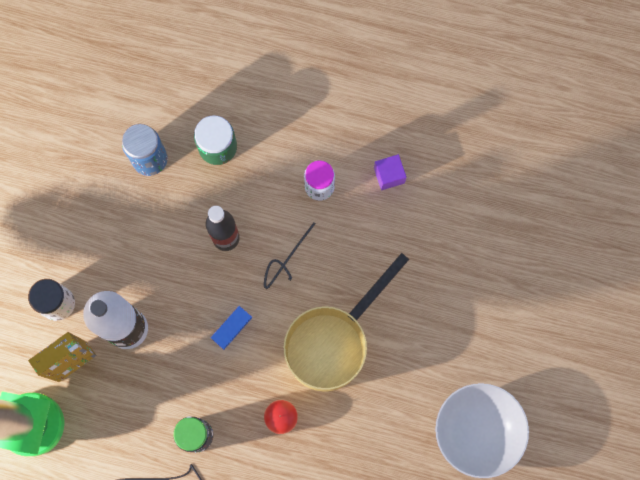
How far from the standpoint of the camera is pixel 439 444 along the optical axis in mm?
2164

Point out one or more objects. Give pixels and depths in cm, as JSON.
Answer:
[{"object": "pot", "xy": [332, 340], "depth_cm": 226.8}, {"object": "bottle", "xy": [115, 320], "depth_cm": 202.0}]

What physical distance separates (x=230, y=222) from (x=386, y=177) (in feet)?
1.189

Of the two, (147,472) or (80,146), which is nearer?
(147,472)

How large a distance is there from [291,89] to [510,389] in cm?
81.5

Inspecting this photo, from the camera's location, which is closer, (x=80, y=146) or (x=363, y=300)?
(x=363, y=300)

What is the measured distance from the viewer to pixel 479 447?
2222mm

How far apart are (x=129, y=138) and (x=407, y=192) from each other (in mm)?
611

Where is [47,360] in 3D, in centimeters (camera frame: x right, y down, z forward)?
(-53.5, 23.7, 209.0)

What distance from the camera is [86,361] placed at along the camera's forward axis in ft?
7.385

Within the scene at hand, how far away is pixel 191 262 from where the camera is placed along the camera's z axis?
2308mm

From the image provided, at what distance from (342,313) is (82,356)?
0.542m

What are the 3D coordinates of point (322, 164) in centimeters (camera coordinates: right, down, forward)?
(0.5, -15.9, 224.5)

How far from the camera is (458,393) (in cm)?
220.0

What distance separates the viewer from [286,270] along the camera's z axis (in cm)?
229.8

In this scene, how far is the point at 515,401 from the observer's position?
2.183 meters

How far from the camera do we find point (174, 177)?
234.7 centimetres
